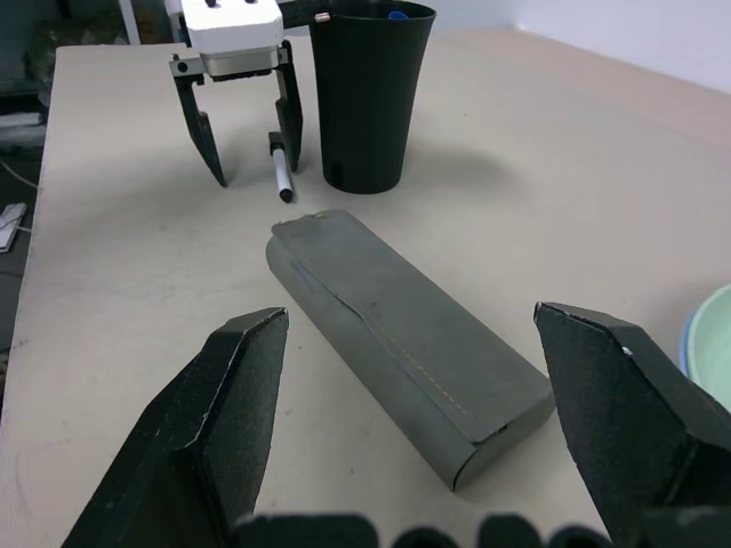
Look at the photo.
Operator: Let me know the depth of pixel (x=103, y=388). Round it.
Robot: 18 cm
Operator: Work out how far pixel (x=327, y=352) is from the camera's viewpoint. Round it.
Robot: 21 cm
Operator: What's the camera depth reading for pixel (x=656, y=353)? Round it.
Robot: 7 cm
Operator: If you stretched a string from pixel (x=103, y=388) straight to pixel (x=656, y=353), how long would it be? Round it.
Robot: 19 cm
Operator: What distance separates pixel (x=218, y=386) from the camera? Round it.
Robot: 7 cm
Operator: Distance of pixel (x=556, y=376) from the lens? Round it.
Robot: 9 cm
